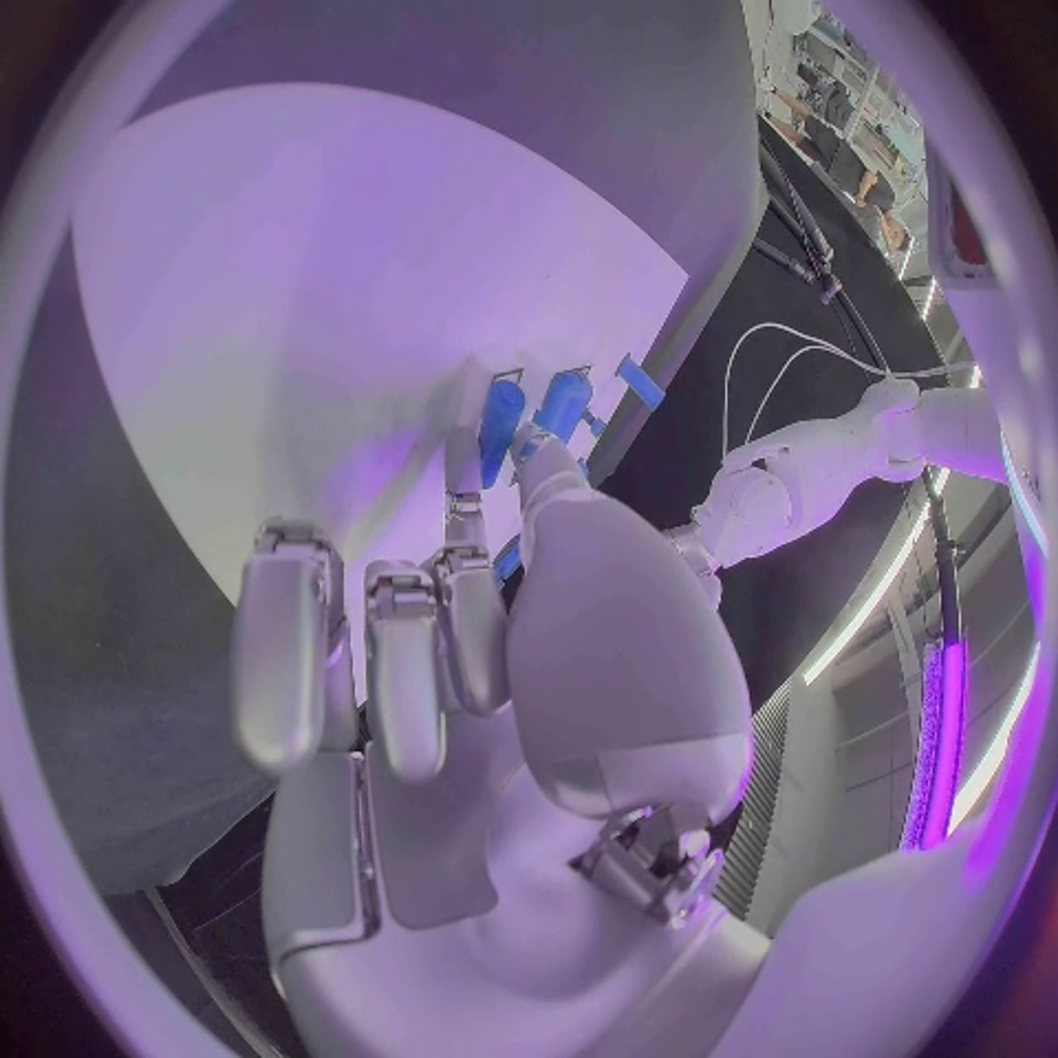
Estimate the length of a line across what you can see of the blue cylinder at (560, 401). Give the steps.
True size: about 2.0 cm
Opposite edges: (547, 395), (582, 413)
Size in pixels = sqrt((582 - 547)^2 + (413 - 395)^2) = 39 px
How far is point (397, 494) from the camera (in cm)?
13.5
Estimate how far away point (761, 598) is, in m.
0.824
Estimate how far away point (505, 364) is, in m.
0.131
